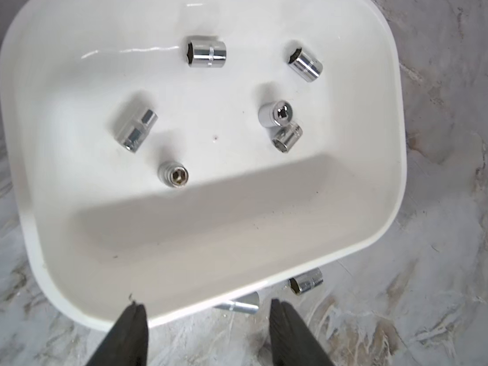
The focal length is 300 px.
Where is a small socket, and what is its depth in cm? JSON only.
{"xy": [172, 171], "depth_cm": 19.1}
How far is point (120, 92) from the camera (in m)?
0.204
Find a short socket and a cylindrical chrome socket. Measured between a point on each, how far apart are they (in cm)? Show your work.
Short socket: at (275, 112), depth ≈ 22.8 cm
Cylindrical chrome socket: at (205, 52), depth ≈ 21.0 cm
Offset in the image plane ≈ 6.6 cm
Depth offset = 22.8 - 21.0 = 1.8 cm
Straight-line distance = √(offset in the image plane² + depth offset²) = √(6.6² + 1.8²) = 6.8 cm
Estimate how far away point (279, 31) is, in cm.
23.3
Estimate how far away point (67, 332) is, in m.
0.198
